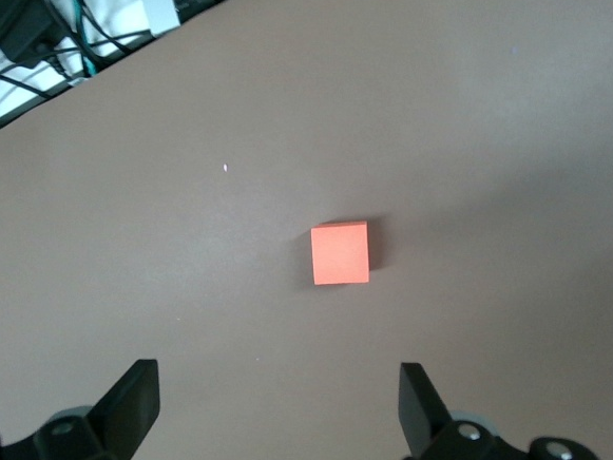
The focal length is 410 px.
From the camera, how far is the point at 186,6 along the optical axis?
19.55 inches

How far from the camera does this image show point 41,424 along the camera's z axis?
57.7 cm

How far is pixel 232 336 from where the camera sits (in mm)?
529

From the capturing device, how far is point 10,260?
56.4 centimetres

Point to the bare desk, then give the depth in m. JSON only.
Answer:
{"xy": [492, 98], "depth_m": 0.464}

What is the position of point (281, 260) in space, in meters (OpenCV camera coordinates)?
(-0.032, 0.038, 0.512)

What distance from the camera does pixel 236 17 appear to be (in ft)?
1.626

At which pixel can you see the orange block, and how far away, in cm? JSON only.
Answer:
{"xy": [340, 253], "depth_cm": 44.2}

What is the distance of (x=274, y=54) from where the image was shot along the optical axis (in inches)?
19.41

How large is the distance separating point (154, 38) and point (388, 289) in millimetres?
430

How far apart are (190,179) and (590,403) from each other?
0.551m

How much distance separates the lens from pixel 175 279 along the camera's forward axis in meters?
0.533

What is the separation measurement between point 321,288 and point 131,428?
1.273 ft

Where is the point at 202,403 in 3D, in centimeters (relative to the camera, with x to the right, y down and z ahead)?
(-13.9, 23.1, 54.2)

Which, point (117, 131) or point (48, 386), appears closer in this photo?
point (117, 131)

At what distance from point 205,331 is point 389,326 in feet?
0.777

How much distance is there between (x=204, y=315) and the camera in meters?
0.532

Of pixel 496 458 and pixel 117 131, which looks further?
pixel 117 131

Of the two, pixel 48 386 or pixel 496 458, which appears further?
pixel 48 386
